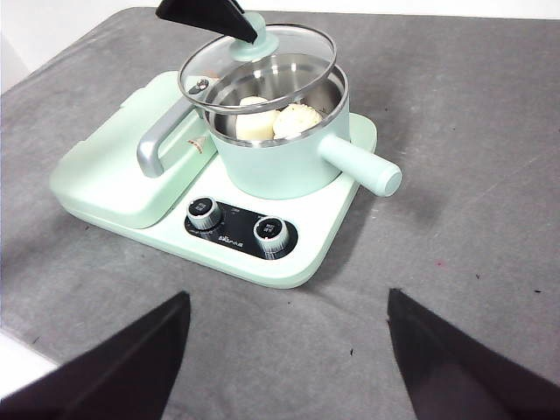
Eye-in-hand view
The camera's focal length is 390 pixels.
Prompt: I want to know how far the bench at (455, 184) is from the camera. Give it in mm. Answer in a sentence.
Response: The bench at (455, 184) sits 475 millimetres from the camera.

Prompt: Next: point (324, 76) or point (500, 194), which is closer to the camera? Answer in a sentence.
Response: Looking at point (324, 76) and point (500, 194), what sits nearer the lens is point (324, 76).

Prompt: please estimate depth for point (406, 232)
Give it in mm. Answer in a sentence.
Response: From the lens, point (406, 232) is about 444 millimetres away.

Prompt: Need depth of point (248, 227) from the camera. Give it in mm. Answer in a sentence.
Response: Measured from the camera, point (248, 227) is 413 millimetres away.

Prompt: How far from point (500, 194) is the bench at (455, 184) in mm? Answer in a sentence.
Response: The 3D distance between the bench at (455, 184) and point (500, 194) comes to 49 millimetres.

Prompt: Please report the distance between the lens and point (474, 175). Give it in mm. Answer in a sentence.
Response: The camera's distance to point (474, 175) comes out to 478 millimetres.

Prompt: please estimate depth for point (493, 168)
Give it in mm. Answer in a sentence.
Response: The photo places point (493, 168) at a depth of 480 millimetres.

